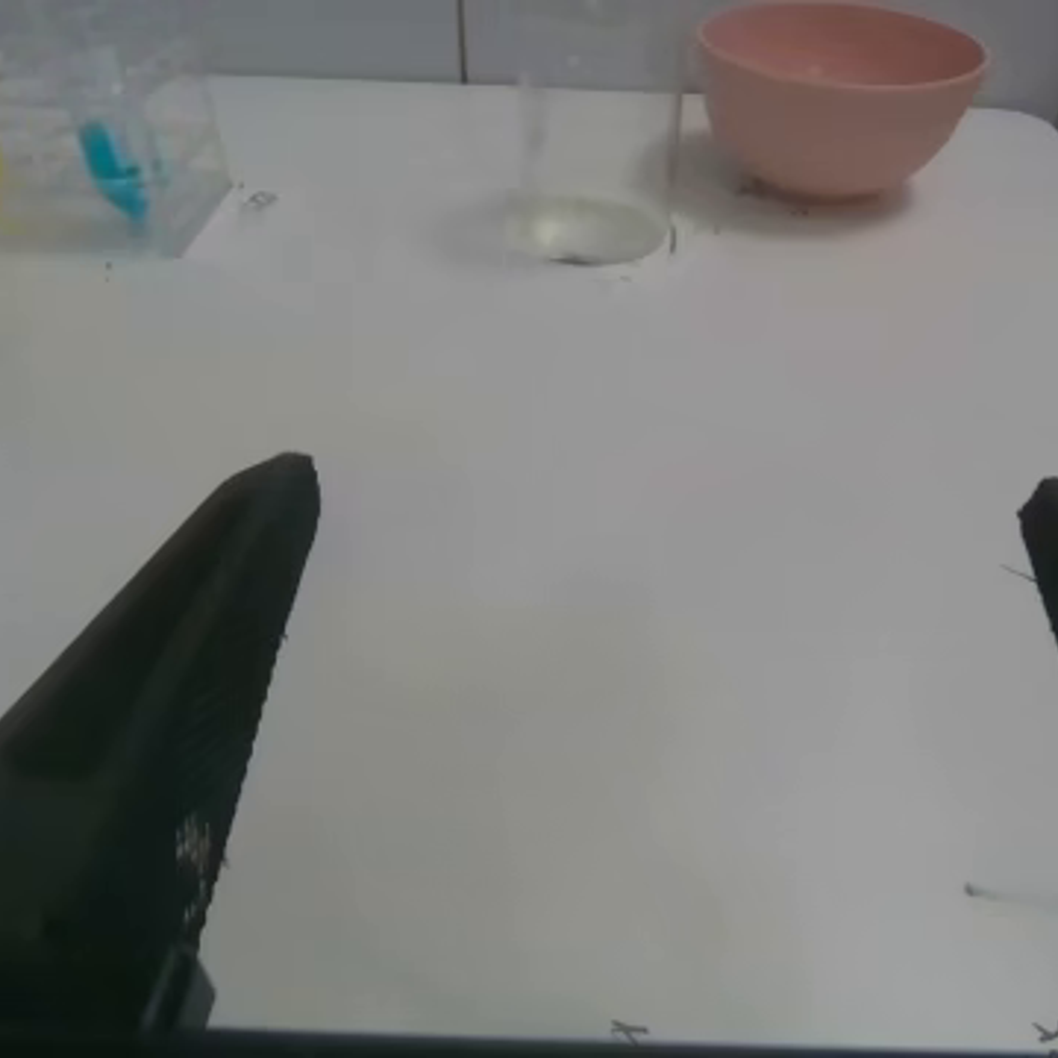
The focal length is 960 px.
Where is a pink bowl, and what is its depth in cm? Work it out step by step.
Location: (836, 136)
Opposite edges: (706, 99), (968, 99)
Span in pixels = 968 - 706 = 262 px
Actual span: about 12.6 cm
Depth = focal length * actual span / span in pixels = 960 * 12.6 / 262 = 46.2 cm
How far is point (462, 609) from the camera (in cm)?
29.4
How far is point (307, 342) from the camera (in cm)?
40.2
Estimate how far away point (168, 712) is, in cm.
8.2
